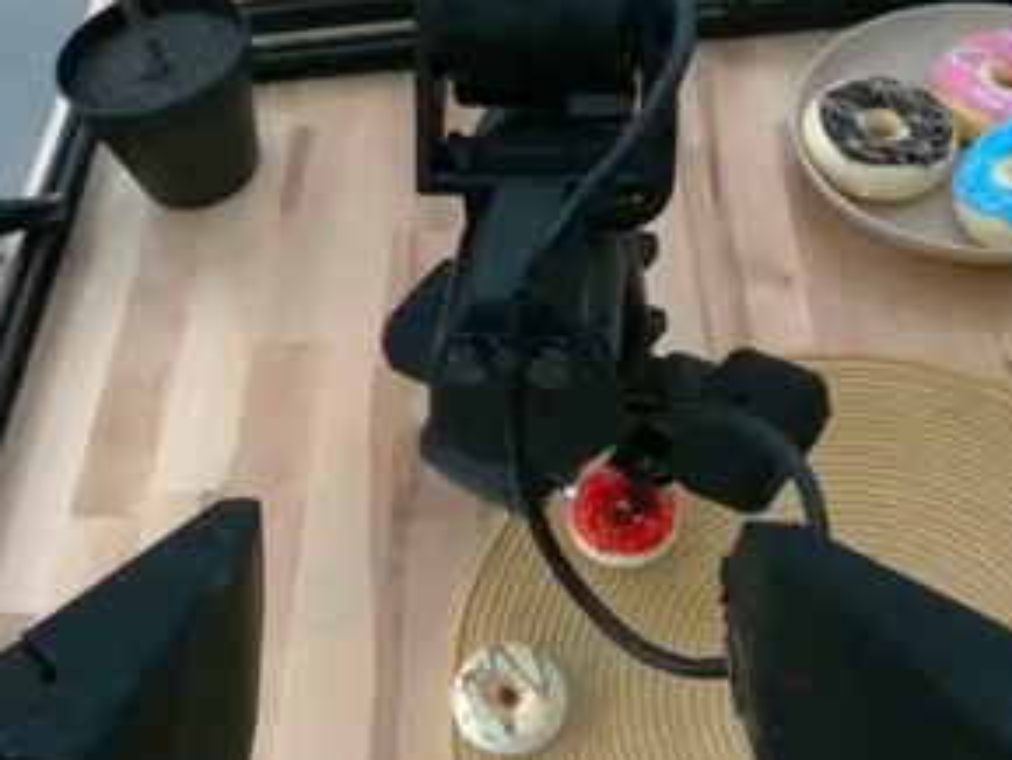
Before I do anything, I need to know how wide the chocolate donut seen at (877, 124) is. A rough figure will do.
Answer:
8 cm
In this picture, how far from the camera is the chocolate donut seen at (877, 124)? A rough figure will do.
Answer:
62 cm
